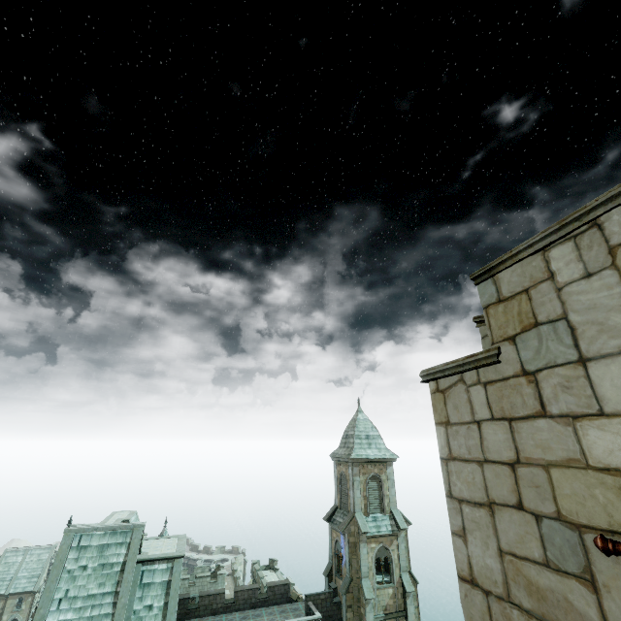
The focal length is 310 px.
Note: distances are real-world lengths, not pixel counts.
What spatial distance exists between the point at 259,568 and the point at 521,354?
5883 centimetres

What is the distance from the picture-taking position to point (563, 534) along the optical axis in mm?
2250

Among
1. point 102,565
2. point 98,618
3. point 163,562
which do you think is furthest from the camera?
point 163,562

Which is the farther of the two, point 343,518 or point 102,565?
point 343,518

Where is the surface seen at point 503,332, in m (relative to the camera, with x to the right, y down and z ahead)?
(1.81, 0.20, 2.91)

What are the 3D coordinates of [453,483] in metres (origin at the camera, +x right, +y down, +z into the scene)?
(1.49, 1.80, 3.23)

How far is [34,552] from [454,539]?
96.0m

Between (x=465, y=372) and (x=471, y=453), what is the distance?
79 centimetres

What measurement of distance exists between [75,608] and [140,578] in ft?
13.6

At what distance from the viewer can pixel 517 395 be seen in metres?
2.71

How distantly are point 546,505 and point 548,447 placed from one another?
16.8 inches

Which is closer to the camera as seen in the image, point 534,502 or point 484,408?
point 534,502

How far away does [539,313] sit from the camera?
2.62m

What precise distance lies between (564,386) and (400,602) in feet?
122

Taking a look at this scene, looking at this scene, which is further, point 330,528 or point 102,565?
point 330,528

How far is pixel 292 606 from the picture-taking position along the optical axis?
1187 inches

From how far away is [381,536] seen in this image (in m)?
29.8

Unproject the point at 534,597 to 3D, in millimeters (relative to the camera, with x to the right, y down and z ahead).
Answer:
(1716, 2200, 2383)

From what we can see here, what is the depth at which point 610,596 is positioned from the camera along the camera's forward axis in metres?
1.96

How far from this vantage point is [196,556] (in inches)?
2717

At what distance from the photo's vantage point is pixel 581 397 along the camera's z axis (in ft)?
7.39

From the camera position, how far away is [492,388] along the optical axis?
2.95 meters

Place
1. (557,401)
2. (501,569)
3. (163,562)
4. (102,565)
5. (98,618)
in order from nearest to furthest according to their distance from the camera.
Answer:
(557,401), (501,569), (98,618), (102,565), (163,562)
